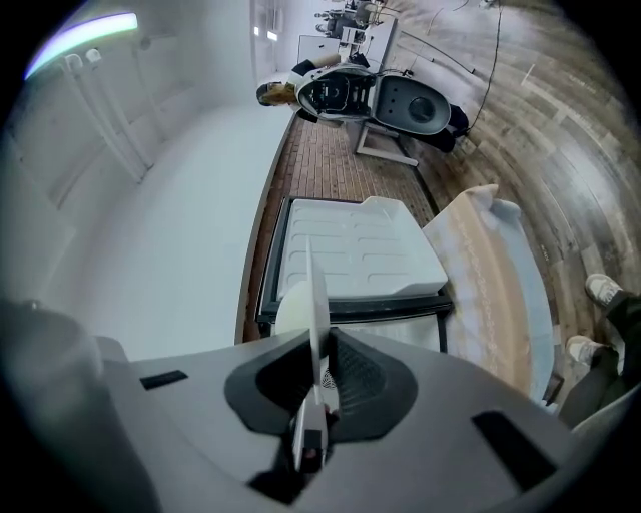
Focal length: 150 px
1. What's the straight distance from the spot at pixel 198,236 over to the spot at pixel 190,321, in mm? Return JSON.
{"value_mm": 421}
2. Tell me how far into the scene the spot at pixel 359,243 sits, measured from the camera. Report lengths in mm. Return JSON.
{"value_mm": 416}
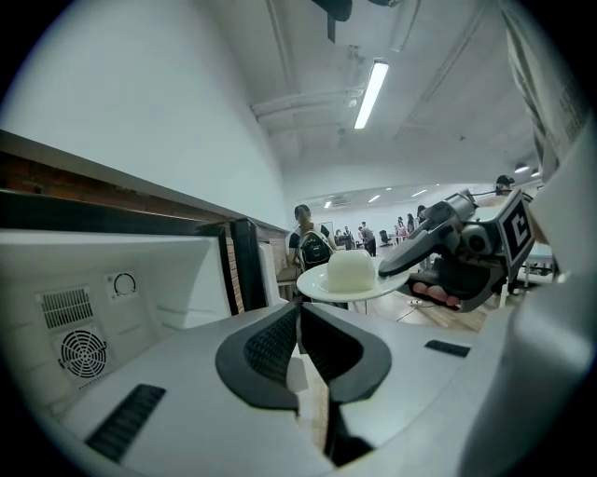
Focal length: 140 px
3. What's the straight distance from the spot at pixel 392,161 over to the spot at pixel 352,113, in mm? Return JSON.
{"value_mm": 1655}
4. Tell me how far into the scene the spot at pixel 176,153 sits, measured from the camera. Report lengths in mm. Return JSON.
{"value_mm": 378}
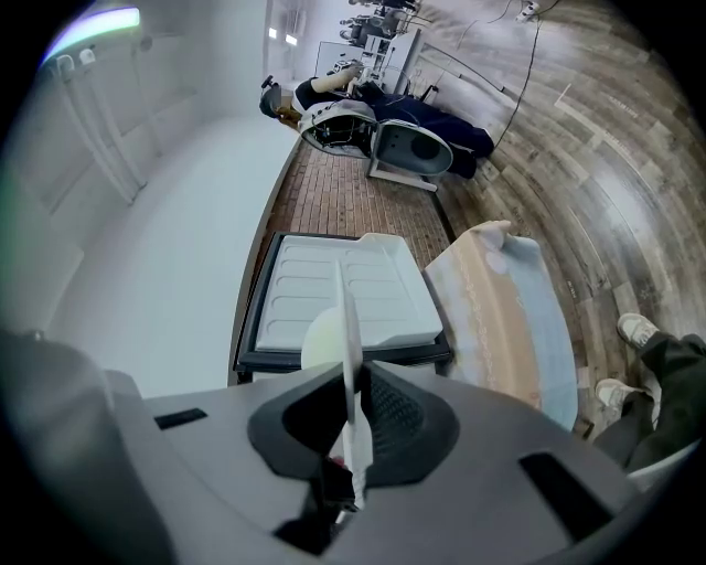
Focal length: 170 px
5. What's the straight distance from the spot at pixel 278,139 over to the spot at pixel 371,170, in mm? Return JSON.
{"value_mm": 957}
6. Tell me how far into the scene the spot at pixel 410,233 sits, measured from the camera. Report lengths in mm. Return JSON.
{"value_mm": 1224}
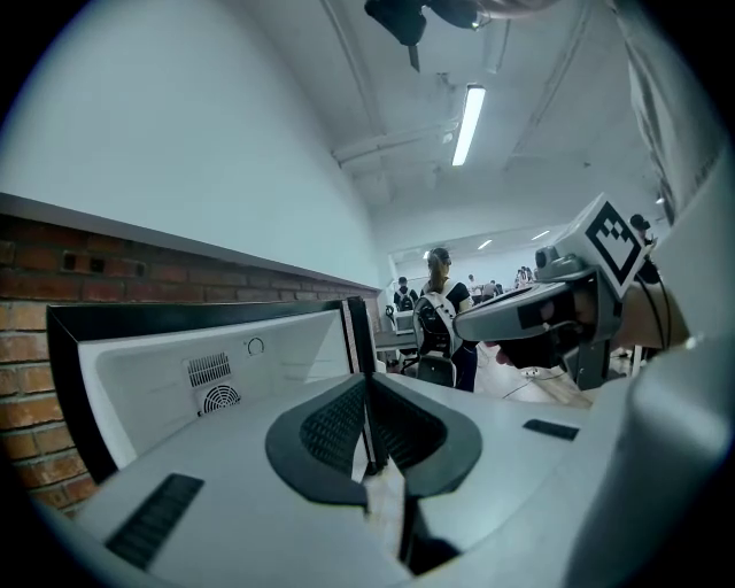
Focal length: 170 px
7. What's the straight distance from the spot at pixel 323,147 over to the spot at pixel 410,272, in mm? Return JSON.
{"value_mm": 3276}
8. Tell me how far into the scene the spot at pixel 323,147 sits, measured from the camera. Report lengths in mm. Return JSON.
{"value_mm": 1237}
